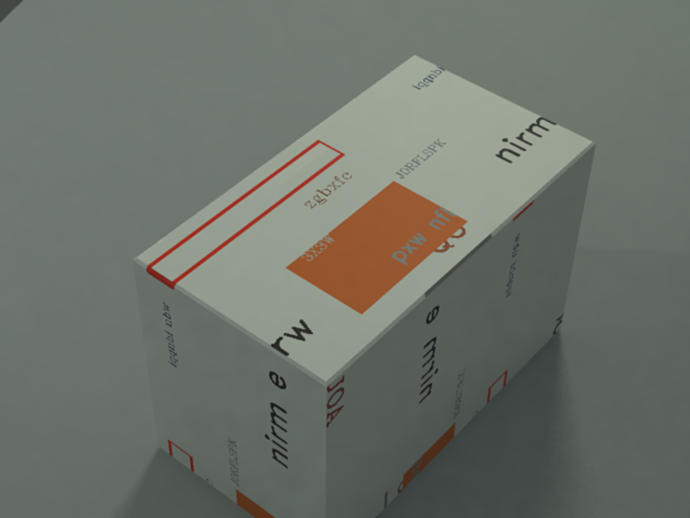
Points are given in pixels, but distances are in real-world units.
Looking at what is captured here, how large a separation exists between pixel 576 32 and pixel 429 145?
0.211 m

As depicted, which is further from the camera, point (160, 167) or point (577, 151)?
point (160, 167)

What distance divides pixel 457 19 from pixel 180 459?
0.859 ft

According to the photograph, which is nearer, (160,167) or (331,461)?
(331,461)

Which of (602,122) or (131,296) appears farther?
(602,122)

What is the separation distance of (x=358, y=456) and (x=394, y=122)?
0.334 ft

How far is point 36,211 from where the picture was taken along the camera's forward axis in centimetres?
48.2

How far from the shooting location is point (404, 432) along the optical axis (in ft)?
1.227

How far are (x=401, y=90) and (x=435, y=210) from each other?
55 millimetres

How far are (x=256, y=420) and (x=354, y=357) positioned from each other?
0.042m

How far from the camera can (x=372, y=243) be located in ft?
1.161

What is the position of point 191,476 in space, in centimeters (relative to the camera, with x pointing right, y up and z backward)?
(-4.7, -6.6, -39.8)

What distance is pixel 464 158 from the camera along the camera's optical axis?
0.380 meters

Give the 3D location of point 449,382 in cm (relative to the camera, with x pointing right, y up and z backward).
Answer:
(3.1, -3.6, -38.4)

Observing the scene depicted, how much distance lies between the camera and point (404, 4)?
0.583 meters

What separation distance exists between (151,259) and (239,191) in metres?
0.035

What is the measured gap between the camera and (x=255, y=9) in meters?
0.578

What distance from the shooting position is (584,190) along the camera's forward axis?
0.398m

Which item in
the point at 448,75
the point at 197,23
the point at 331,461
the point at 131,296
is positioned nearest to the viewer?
the point at 331,461

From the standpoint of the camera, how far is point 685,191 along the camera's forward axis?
19.52 inches

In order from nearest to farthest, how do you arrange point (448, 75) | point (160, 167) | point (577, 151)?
point (577, 151), point (448, 75), point (160, 167)

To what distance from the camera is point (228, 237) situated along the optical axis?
355mm

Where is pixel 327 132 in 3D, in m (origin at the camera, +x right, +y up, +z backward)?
(-0.005, 0.037, -0.388)
